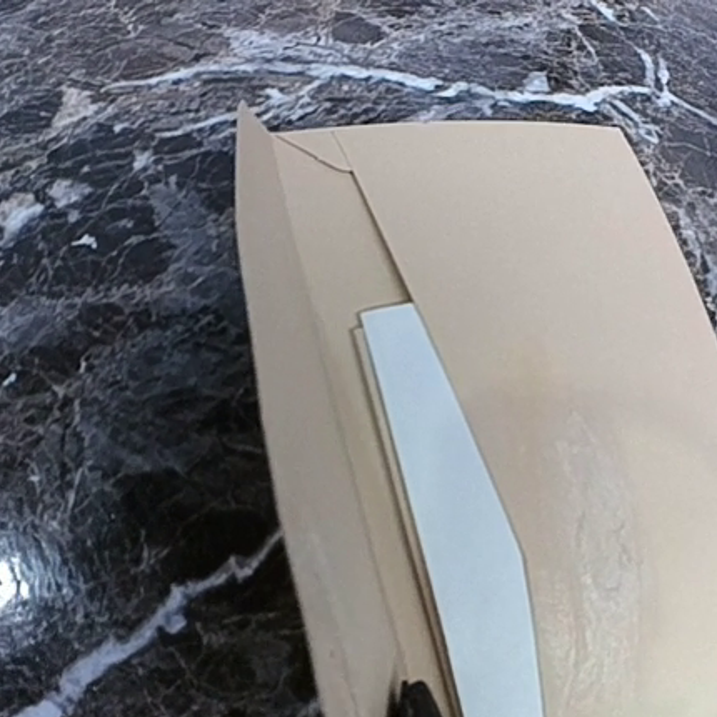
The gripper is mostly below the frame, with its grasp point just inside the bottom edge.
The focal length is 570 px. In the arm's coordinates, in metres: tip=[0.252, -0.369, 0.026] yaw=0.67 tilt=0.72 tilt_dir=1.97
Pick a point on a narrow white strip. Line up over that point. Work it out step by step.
Narrow white strip: pixel (469, 546)
Where the gripper would land: (373, 690)
Error right in the image ≈ 0.019 m
Error up in the image ≈ 0.029 m
Image right, in the arm's axes = (cos(yaw), sin(yaw)) = (cos(0.67), sin(0.67)) = (0.784, 0.621)
Image up, in the arm's axes = (-sin(yaw), cos(yaw)) = (-0.621, 0.784)
Move = error right · image right + error up · image up = 0.019 · (0.784, 0.621) + 0.029 · (-0.621, 0.784) = (-0.003, 0.035) m
New position = tip + move = (0.252, -0.369) + (-0.003, 0.035) = (0.249, -0.334) m
Distance to move = √((-0.003)² + 0.035²) = 0.035 m
Lined up before the move (within 0.02 m)? 0.035 ≥ 0.02, so no
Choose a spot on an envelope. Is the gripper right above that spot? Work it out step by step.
Envelope: pixel (521, 234)
Where the gripper would land: (373, 690)
Error right in the image ≈ 0.038 m
Error up in the image ≈ 0.104 m
Image right, in the arm's axes = (cos(yaw), sin(yaw)) = (cos(0.67), sin(0.67)) = (0.784, 0.621)
Image up, in the arm's axes = (-sin(yaw), cos(yaw)) = (-0.621, 0.784)
Move = error right · image right + error up · image up = 0.038 · (0.784, 0.621) + 0.104 · (-0.621, 0.784) = (-0.035, 0.105) m
New position = tip + move = (0.252, -0.369) + (-0.035, 0.105) = (0.217, -0.264) m
Distance to move = √((-0.035)² + 0.105²) = 0.111 m
Lined up (within 0.02 m)? 0.111 ≥ 0.02, so no
